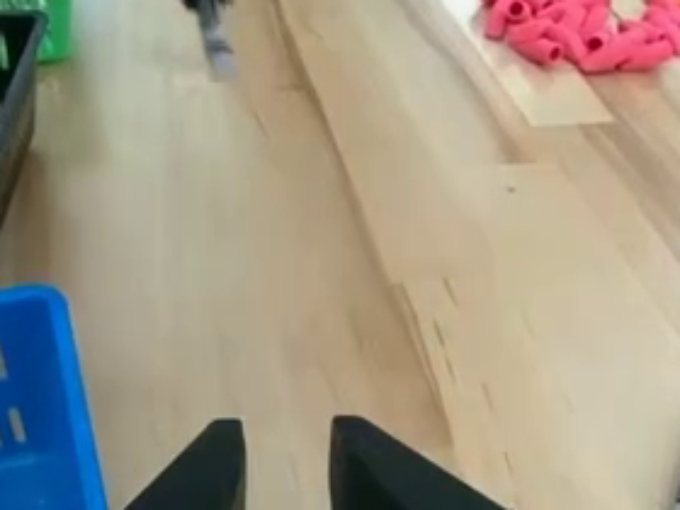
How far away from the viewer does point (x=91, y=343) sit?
roughly 25.9 cm
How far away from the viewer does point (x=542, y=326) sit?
roughly 28.8 cm
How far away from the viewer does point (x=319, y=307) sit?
roughly 28.3 cm
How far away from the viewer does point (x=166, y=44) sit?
roughly 41.4 cm
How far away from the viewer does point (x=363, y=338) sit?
roughly 27.4 cm
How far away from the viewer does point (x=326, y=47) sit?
roughly 42.3 cm
